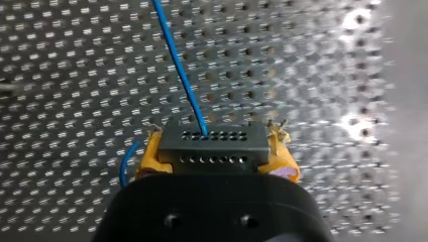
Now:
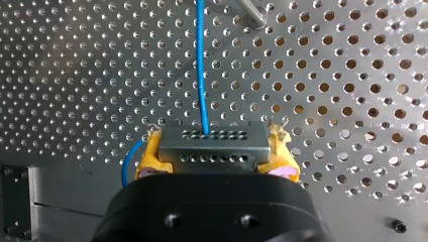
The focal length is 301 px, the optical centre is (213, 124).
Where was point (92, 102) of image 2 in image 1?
out of view
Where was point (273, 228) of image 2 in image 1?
on the gripper
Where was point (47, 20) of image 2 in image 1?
out of view
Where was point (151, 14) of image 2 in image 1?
out of view
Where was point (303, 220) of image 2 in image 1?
on the gripper
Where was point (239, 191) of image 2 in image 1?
on the gripper
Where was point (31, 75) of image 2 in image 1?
out of view
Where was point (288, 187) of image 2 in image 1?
on the gripper
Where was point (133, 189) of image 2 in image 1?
on the gripper
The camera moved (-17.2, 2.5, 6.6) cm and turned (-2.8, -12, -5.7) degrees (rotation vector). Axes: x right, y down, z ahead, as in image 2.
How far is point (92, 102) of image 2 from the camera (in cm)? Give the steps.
In image 1: out of view, so can't triangulate
Estimated depth ≈ 34.9 cm
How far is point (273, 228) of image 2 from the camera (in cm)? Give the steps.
In image 1: it moves with the camera, so can't triangulate
Estimated depth ≈ 7.1 cm
